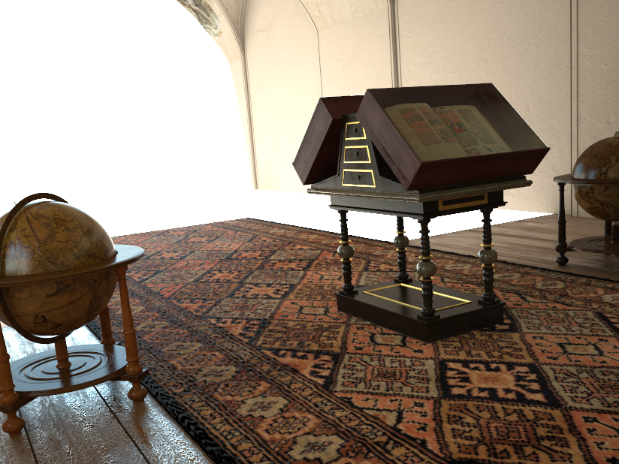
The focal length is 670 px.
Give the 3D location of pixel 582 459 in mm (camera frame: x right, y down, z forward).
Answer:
(1328, 1105, 3203)

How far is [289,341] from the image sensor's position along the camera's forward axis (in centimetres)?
542

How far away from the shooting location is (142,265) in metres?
9.48

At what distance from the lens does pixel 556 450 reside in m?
3.31

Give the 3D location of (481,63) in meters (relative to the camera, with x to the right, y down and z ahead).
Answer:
(3.17, -3.11, 12.50)

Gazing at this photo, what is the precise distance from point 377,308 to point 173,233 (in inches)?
306

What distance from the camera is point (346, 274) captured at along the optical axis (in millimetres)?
6123

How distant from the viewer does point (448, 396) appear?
4086 millimetres

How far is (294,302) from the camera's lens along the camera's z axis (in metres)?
6.71

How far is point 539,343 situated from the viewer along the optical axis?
4.91m

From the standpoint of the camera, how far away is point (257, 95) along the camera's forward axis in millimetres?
20967

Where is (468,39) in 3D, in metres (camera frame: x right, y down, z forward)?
(2.98, -3.61, 12.71)

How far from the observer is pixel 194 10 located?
21.6 meters

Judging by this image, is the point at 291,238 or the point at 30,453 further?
the point at 291,238

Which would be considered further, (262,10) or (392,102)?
(262,10)

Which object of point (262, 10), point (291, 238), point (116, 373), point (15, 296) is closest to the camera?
point (15, 296)

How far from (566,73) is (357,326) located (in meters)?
7.23

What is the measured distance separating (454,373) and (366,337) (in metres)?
1.06

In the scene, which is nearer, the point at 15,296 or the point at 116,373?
the point at 15,296

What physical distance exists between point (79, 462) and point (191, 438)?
2.05 ft

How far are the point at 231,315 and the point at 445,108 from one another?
279 cm

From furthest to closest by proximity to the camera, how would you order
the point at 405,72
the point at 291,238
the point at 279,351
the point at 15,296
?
the point at 405,72 > the point at 291,238 > the point at 279,351 > the point at 15,296

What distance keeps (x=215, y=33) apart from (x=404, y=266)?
683 inches
